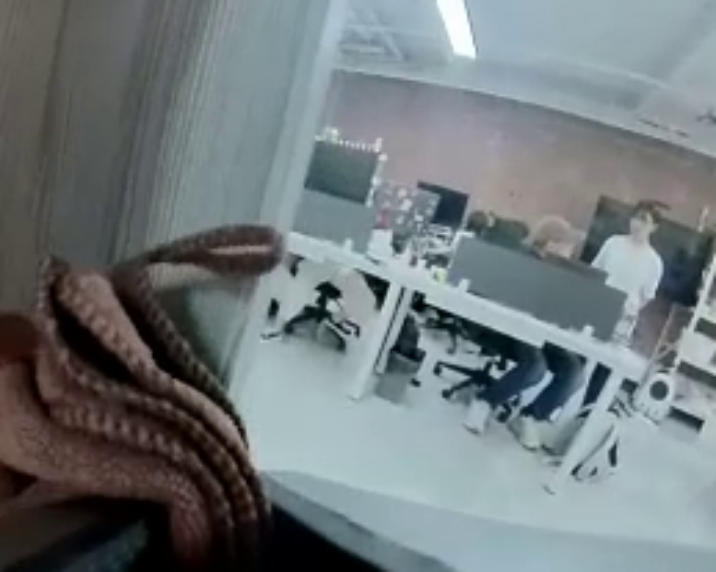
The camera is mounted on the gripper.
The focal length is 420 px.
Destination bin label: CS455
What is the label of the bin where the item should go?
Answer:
The item should go in the bin labelled CS455.
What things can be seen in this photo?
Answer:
Folded fabric, desks, dividers, office chairs, monitors, people, a ceiling light
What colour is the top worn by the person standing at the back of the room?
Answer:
White
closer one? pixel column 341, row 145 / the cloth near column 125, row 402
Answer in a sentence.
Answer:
Comparing pixel column 341, row 145 with the cloth near column 125, row 402, the nearer to the camera is the cloth near column 125, row 402.
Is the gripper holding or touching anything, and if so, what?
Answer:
It looks to be touching or holding a folded, ribbed piece of fabric at the lower left, though the gripper itself is hard to make out.
